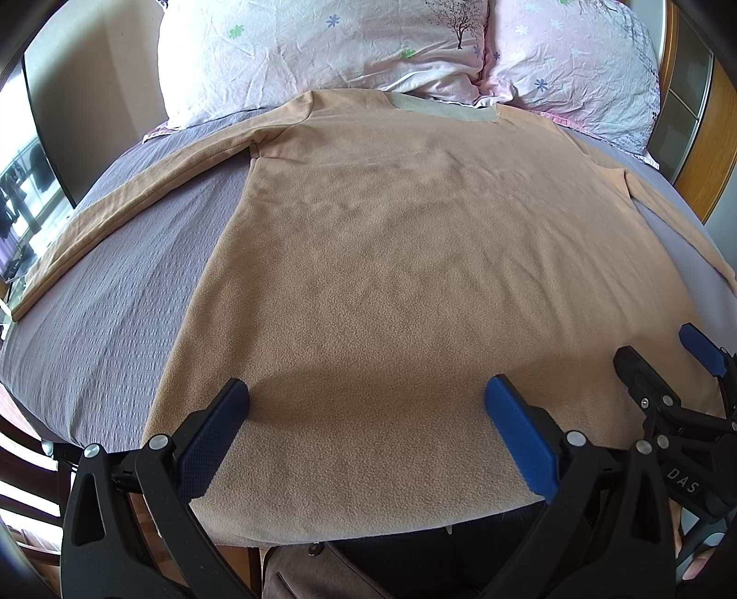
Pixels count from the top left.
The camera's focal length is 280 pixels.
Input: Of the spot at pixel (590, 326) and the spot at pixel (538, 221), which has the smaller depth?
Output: The spot at pixel (590, 326)
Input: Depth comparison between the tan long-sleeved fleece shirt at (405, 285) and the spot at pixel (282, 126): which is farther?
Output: The spot at pixel (282, 126)
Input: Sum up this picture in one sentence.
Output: A tan long-sleeved shirt is spread out on a bed, with black gripper fingers with blue pads reaching in from the bottom of the view.
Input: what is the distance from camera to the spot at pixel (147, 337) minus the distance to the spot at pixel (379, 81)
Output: -7.5 inches
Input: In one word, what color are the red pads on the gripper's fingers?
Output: Blue
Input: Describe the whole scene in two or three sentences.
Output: A tan long-sleeved top lies flat on a bed with a grayish sheet, its sleeves stretched out to both sides. Two pale pillows with small printed designs rest at the far end. Black gripper jaws with blue pads are in the foreground, and part of a second similar device marked "DAS" shows at the right.
